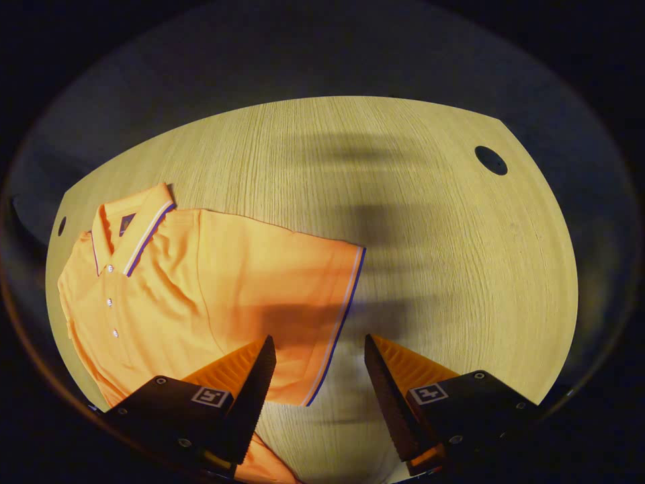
| the light wood table @ (x=420, y=236) camera range | 168 millimetres |
| the orange short-sleeved polo shirt @ (x=205, y=289) camera depth | 159 millimetres |
| pixel (x=203, y=122) distance from lens | 242 millimetres |
| the striped sleeve hem @ (x=340, y=323) camera range | 150 millimetres |
